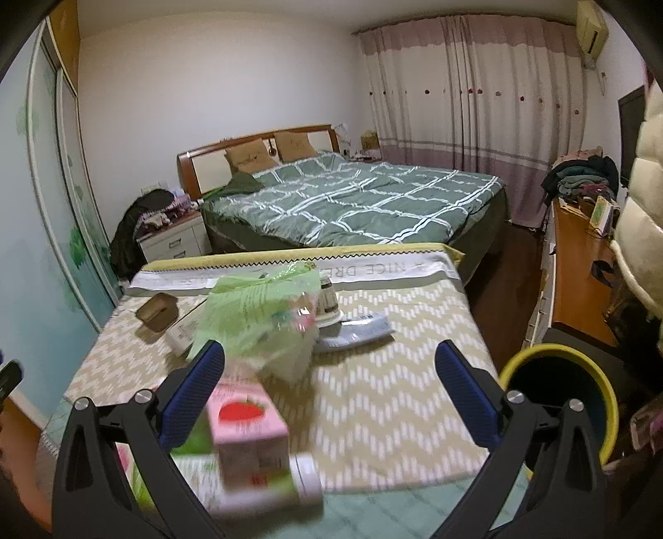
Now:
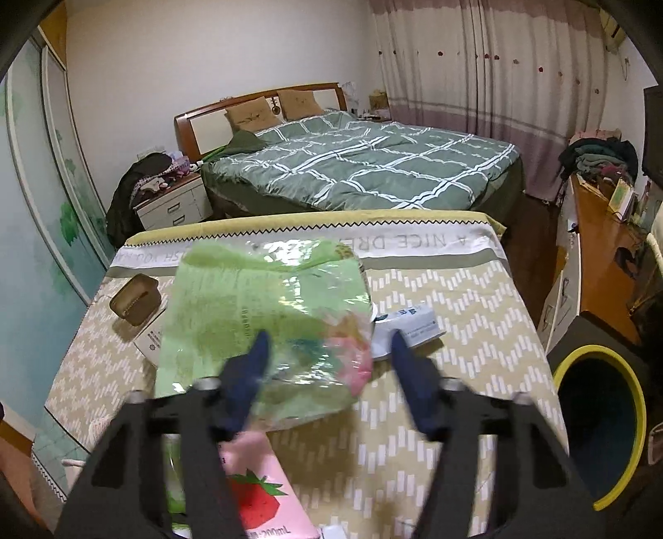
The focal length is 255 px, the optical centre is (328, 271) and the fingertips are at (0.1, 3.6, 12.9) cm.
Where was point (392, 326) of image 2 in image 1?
[354, 326]
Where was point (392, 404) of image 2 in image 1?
[352, 379]
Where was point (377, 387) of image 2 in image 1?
[342, 367]
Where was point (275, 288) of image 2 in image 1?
[263, 292]
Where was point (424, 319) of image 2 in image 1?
[379, 321]
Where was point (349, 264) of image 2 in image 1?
[313, 274]
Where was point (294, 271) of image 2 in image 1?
[276, 281]
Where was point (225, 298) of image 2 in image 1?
[234, 301]
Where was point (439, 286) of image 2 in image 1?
[396, 300]
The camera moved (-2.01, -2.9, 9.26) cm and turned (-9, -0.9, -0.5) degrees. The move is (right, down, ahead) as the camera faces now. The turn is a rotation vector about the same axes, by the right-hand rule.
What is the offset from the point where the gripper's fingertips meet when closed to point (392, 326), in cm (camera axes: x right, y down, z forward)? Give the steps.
Same point in image 1: (354, 326)
Lens distortion: small
Corrected for the turn = (354, 326) rotated by (9, 0.9, 0.5) degrees = (357, 285)
Parallax in y = 285 - 326 = -41 px
Pixels from centre = 285 - 271 = 14 px
Depth = (focal length · move down - pixels from centre · move ahead) / parallax = (255 · (-2.9) - 14 · 9.26) / (-41) = (-739.5 - 129.64) / (-41) = -869.14 / (-41) = 21.2 cm
Right of the camera ≈ 5.5 cm
Down from the camera ≈ 4.7 cm
Offset = (right, down, depth) - fingertips = (5.5, 4.7, 21.2) - (0.1, 3.6, 12.9) = (5.4, 1.1, 8.3) cm
If I closed now, would that point be between the fingertips? no
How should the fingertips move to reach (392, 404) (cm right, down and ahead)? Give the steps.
Same point in image 1: (352, 379)
Lens distortion: too large to triangulate
Depth ≈ 17.1 cm
Right of the camera ≈ 4.8 cm
Down from the camera ≈ 10.1 cm
Offset = (right, down, depth) - fingertips = (4.8, 10.1, 17.1) - (0.1, 3.6, 12.9) = (4.7, 6.5, 4.2) cm
If I closed now, would that point be between the fingertips? no
